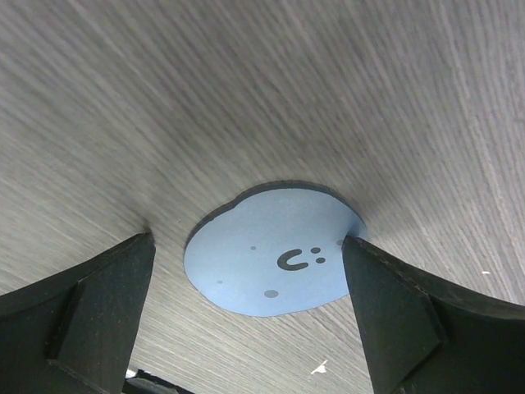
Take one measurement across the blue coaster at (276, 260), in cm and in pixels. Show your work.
Actual size: about 8.1 cm
Opposite edges: (184, 267), (367, 232)
Size in pixels = sqrt((367 - 184)^2 + (267 - 232)^2) = 186 px
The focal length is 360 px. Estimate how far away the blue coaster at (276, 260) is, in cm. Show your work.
Depth = focal length * actual size / size in pixels = 360 * 8.1 / 186 = 15.7 cm
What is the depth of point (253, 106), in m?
0.11
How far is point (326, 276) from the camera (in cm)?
16.3
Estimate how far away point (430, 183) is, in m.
0.13
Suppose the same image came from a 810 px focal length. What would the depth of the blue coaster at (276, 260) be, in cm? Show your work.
Depth = focal length * actual size / size in pixels = 810 * 8.1 / 186 = 35.3 cm
